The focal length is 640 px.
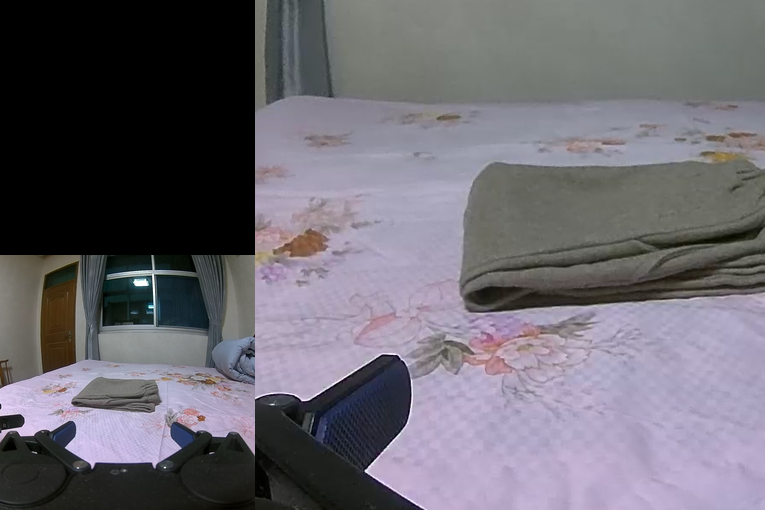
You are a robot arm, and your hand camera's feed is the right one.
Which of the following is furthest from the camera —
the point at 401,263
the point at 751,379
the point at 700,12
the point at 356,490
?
the point at 700,12

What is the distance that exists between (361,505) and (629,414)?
10.81 inches

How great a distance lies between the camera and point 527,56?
1.893 meters

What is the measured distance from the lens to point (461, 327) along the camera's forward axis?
1.440 feet

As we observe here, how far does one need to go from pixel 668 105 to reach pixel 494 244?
1.001m

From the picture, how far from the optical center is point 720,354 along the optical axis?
391 millimetres

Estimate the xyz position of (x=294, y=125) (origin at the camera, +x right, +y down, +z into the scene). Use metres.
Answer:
(-0.446, -0.253, 1.235)

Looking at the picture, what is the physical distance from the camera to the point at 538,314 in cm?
45.5

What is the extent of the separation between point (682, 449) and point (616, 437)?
0.110 feet

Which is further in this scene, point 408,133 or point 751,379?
point 408,133

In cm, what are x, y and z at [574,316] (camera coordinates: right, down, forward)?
(4.5, 4.4, 44.9)

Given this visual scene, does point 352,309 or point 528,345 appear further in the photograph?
point 352,309

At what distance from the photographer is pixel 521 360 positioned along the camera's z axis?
391 mm

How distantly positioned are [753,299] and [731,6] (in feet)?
5.458

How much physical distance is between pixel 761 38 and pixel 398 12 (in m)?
1.165

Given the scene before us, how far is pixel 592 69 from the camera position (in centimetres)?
189.7

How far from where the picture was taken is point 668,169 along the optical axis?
2.091 feet

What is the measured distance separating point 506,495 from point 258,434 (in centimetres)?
20.2

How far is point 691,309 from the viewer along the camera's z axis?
460mm

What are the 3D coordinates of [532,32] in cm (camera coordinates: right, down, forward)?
(5.7, -68.0, 187.6)

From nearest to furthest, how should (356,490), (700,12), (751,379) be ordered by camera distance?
(356,490)
(751,379)
(700,12)

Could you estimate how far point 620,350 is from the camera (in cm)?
39.7

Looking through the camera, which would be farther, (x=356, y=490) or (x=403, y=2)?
(x=403, y=2)
